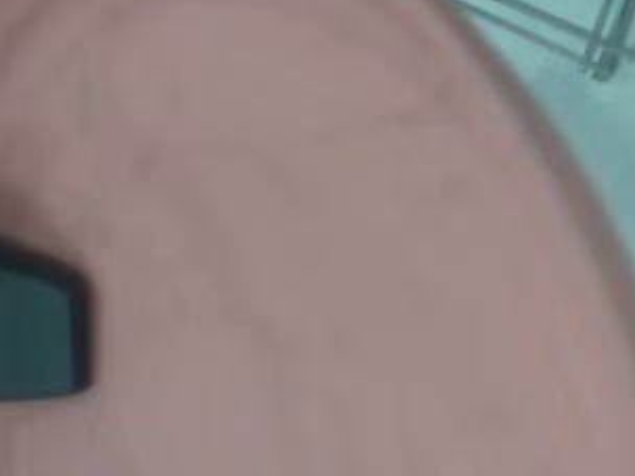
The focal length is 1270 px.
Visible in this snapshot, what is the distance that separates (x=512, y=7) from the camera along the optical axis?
1.455 ft

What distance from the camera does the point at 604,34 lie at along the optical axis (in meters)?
0.406

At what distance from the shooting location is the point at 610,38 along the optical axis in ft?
1.324

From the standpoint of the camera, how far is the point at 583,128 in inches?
16.01

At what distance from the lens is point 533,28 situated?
435 millimetres
